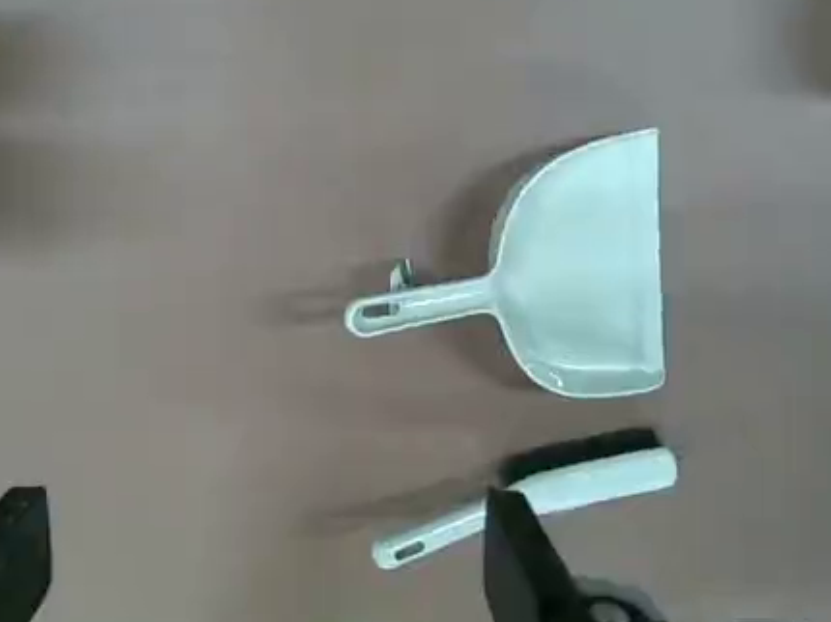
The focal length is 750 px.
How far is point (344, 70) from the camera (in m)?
0.63
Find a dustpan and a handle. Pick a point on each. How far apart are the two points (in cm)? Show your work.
Dustpan: at (569, 288), depth ≈ 66.3 cm
Handle: at (393, 311), depth ≈ 64.1 cm
Gap in the image plane ≈ 15.9 cm
Depth gap = 66.3 − 64.1 = 2.2 cm
Total distance = √(gap in the image plane² + depth gap²) = √(15.9² + 2.2²) = 16.1 cm
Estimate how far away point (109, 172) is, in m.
0.64
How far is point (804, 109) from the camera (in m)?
0.64
